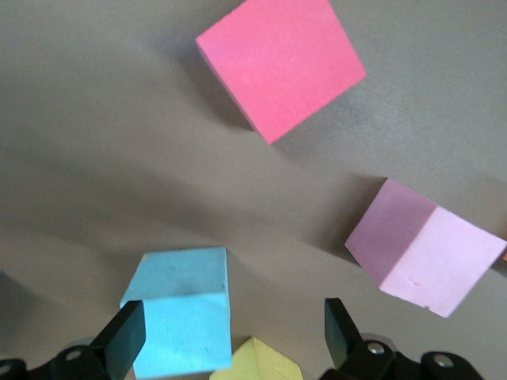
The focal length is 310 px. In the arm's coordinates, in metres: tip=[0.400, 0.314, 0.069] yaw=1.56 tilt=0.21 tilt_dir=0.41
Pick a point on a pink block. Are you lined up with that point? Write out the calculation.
Pink block: at (282, 55)
Spot straight below the gripper: (231, 240)
Error right in the picture ≈ 0.026 m
Error up in the picture ≈ 0.123 m
Picture right, in the arm's axes = (cos(yaw), sin(yaw)) = (cos(1.56), sin(1.56)) = (0.011, 1.000)
Picture up, in the arm's axes = (-sin(yaw), cos(yaw)) = (-1.000, 0.011)
Move = error right × picture right + error up × picture up = 0.026 × (0.011, 1.000) + 0.123 × (-1.000, 0.011) = (-0.123, 0.027) m
New position = tip + move = (0.400, 0.314) + (-0.123, 0.027) = (0.277, 0.341) m
Length of the move = √((-0.123)² + 0.027²) = 0.126 m
Lined up (within 0.02 m)? 0.126 ≥ 0.02, so no
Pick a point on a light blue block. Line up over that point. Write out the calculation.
Light blue block: at (182, 286)
Spot straight below the gripper: (231, 240)
Error right in the picture ≈ -0.031 m
Error up in the picture ≈ -0.006 m
Picture right, in the arm's axes = (cos(yaw), sin(yaw)) = (cos(1.56), sin(1.56)) = (0.011, 1.000)
Picture up, in the arm's axes = (-sin(yaw), cos(yaw)) = (-1.000, 0.011)
Move = error right × picture right + error up × picture up = -0.031 × (0.011, 1.000) + (-0.006) × (-1.000, 0.011) = (0.006, -0.031) m
New position = tip + move = (0.400, 0.314) + (0.006, -0.031) = (0.406, 0.283) m
Length of the move = √(0.006² + (-0.031)²) = 0.032 m
Already lined up (within 0.02 m)? 0.032 ≥ 0.02, so no
